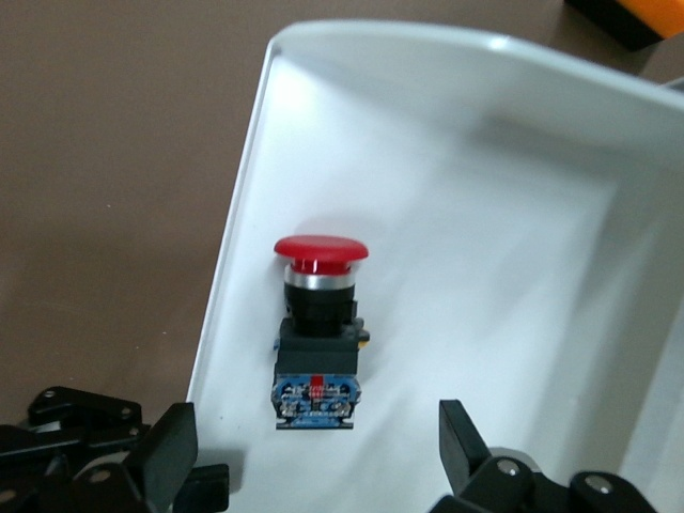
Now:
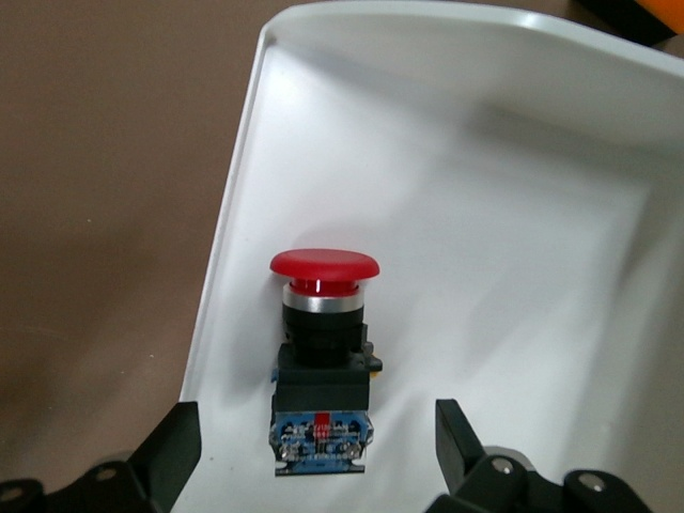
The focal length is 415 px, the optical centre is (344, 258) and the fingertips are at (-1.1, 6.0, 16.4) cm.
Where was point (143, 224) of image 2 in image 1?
[158, 210]
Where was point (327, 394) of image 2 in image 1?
[321, 360]
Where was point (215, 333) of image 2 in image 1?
[225, 307]
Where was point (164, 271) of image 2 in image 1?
[178, 253]
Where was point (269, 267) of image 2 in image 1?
[273, 250]
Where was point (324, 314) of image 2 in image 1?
[319, 291]
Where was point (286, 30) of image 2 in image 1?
[292, 43]
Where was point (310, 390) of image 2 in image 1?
[307, 356]
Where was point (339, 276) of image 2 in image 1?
[333, 257]
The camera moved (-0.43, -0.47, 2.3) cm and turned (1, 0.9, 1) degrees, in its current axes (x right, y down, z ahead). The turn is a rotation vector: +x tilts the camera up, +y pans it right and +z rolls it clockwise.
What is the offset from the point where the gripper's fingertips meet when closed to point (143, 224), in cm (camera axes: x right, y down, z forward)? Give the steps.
In image 1: (158, 210)
Lens distortion: small
Corrected for the turn = (158, 210) rotated by (-1, -0.9, -1) degrees = (150, 220)
Disparity in x = 150 - 143 = 7 px, too small to triangulate
Depth ~ 30.2 cm
Right of the camera = (x - centre x) * depth / focal length = (143 - 344) * 30.2 / 415 = -14.6 cm
Down from the camera = (y - centre y) * depth / focal length = (224 - 258) * 30.2 / 415 = -2.5 cm
Offset = (right, down, depth) - fingertips = (-14.6, -2.5, 30.2) - (-1.1, 6.0, 16.4) = (-13.5, -8.5, 13.8) cm
Would the fingertips close on that exact spot? no
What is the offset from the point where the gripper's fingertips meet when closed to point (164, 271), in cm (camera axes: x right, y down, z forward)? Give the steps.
In image 1: (178, 253)
Lens distortion: small
Corrected for the turn = (178, 253) rotated by (-1, -0.9, -1) degrees = (170, 263)
Disparity in y = 263 - 271 = -8 px, too small to triangulate
Depth ~ 30.7 cm
Right of the camera = (x - centre x) * depth / focal length = (164 - 344) * 30.7 / 415 = -13.3 cm
Down from the camera = (y - centre y) * depth / focal length = (271 - 258) * 30.7 / 415 = 1.0 cm
Offset = (right, down, depth) - fingertips = (-13.3, 1.0, 30.7) - (-1.1, 6.0, 16.4) = (-12.2, -5.0, 14.3) cm
Would the fingertips close on that exact spot? no
